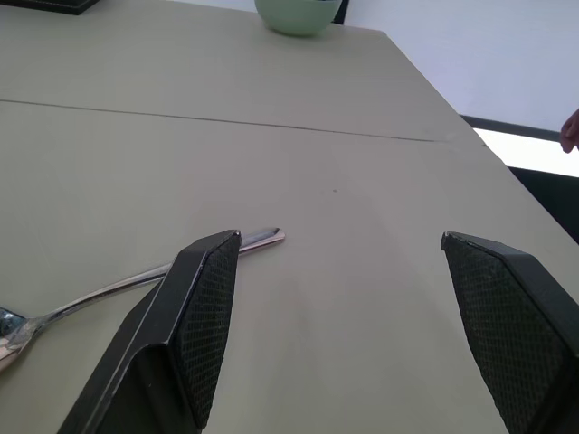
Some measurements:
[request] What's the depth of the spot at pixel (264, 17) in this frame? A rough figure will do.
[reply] The camera is 52cm from the spot at pixel (264, 17).
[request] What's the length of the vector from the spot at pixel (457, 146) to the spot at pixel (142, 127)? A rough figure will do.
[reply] About 30cm.
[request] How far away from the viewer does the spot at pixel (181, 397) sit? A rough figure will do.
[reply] Roughly 6cm.
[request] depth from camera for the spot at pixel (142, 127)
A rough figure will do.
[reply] Its depth is about 28cm.
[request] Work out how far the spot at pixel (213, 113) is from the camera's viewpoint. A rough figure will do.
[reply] Estimated at 31cm.
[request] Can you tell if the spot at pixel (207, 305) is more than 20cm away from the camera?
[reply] no
